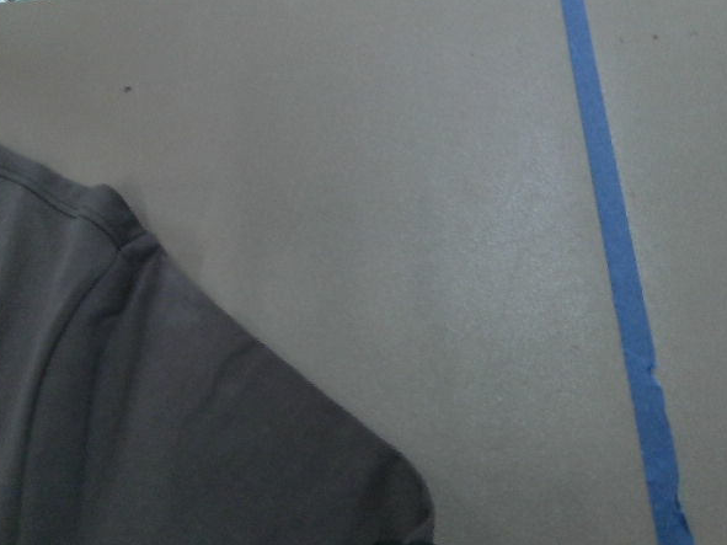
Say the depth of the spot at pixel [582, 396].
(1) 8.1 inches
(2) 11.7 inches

(1)

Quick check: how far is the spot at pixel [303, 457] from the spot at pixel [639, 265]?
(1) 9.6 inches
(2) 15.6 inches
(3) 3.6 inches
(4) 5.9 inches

(4)

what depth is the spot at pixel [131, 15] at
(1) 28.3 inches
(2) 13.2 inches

(2)

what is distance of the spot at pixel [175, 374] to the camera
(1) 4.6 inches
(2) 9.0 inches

(2)

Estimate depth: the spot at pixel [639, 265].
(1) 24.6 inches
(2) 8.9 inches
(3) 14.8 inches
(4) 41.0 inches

(2)

